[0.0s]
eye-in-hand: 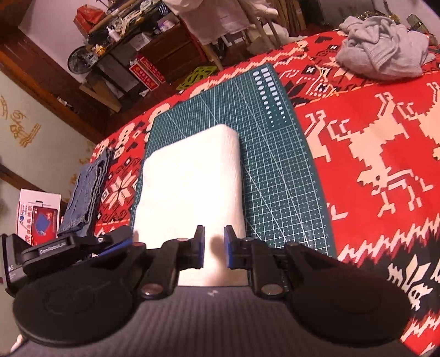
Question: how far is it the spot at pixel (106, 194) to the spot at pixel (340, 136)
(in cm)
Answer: 48.3 cm

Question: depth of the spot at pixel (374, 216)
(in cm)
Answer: 15.4 cm

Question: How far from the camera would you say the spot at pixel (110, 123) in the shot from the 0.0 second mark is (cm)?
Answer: 230.4 cm

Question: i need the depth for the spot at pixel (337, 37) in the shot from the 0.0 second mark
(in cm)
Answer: 29.3 cm

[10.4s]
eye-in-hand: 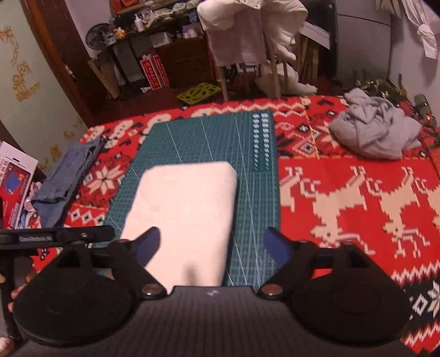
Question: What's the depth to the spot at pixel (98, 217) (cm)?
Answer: 35.8 cm

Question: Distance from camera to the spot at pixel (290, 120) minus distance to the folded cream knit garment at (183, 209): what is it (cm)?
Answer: 13.8 cm

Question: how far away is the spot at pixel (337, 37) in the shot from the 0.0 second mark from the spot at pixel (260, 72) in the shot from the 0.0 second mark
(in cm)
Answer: 20.4 cm

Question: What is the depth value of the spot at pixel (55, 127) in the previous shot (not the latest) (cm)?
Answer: 139.3 cm

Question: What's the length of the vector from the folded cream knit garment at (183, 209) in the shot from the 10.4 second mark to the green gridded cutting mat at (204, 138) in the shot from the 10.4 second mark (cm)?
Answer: 20.9 cm

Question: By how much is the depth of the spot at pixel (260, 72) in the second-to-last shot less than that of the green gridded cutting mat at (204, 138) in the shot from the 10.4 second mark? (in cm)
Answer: 7.0 cm

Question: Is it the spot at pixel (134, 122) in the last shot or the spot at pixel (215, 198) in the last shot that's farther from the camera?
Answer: the spot at pixel (134, 122) in the last shot

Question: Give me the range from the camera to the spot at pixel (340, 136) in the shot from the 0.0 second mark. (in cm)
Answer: 21.3 cm

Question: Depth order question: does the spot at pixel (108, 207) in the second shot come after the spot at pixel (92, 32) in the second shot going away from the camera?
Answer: no

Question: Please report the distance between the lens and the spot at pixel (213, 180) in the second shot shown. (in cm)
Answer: 28.1 cm

